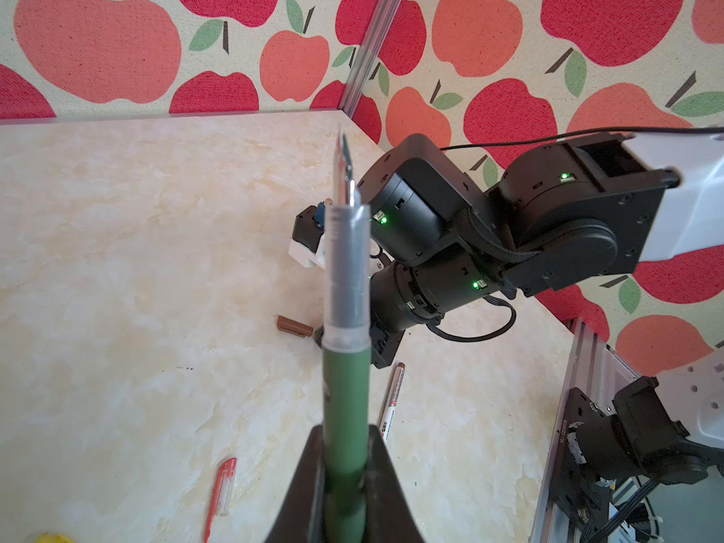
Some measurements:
The range offset of the surface at (315, 412) beyond the surface at (618, 152) is 14.4 centimetres.
In camera coordinates, the surface at (378, 81) has a depth of 76.5 centimetres.
Depth-wise, the surface at (198, 63) exceeds the surface at (421, 400) by 10.7 centimetres.
From where the picture was taken, the surface at (513, 72) is about 60.0 centimetres away.
distance from the surface at (513, 72) to the surface at (618, 152) is roughly 55.1 centimetres
The z-distance from the camera to the surface at (470, 222) is 17.6 centimetres.
Going straight from the surface at (198, 63) to the surface at (378, 81) covers 43.8 centimetres.
